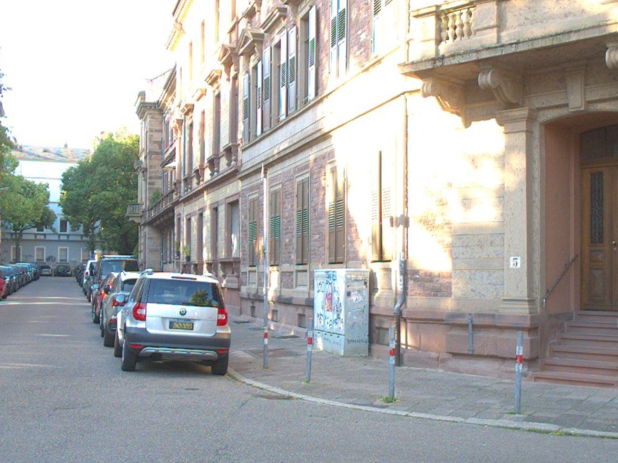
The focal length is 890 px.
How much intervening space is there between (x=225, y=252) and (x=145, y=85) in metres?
36.9

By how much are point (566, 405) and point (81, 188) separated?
6957cm

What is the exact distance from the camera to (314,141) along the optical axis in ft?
69.2

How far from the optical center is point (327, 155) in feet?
66.7

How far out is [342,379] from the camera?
46.1ft

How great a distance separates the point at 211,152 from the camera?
3507cm

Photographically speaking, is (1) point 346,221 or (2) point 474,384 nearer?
(2) point 474,384

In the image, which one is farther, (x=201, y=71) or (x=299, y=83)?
(x=201, y=71)

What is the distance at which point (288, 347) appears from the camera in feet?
62.1

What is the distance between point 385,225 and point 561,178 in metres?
3.54

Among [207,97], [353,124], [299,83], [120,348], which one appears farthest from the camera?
[207,97]

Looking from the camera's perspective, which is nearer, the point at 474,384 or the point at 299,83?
the point at 474,384

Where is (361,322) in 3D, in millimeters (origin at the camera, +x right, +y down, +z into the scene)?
(996, 1672, 17061)

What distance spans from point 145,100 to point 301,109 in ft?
150

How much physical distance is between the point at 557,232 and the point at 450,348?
247cm

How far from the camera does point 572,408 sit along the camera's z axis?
1106 cm

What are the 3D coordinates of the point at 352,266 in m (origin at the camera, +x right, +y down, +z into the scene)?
(0.90, 0.69, 18.58)

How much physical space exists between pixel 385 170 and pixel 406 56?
7.00 ft

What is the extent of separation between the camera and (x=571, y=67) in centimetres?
1344

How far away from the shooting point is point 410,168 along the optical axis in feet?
51.2

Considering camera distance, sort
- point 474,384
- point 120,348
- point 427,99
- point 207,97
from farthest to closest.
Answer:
1. point 207,97
2. point 120,348
3. point 427,99
4. point 474,384

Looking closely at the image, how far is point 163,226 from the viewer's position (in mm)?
58289

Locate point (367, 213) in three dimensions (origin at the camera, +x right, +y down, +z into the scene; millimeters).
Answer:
(1165, -335, 17738)
